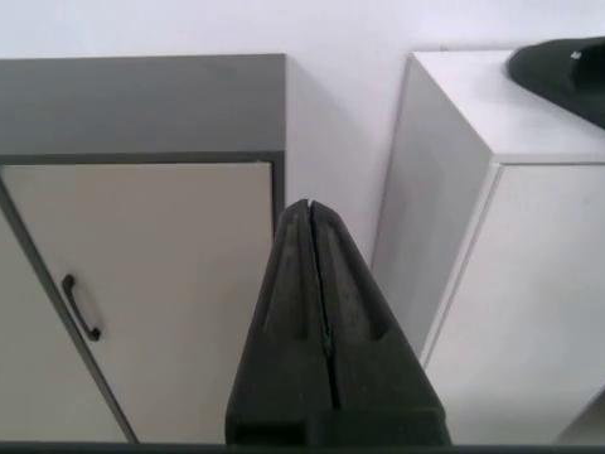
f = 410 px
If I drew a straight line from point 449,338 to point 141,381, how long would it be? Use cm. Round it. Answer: 39 centimeters.
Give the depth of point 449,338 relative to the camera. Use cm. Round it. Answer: 49 centimeters.
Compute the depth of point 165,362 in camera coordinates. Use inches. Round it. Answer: 20 inches.
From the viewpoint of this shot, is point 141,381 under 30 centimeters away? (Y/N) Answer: N.
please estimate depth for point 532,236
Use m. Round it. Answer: 0.40 meters.
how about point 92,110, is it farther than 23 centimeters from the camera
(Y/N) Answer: Y.
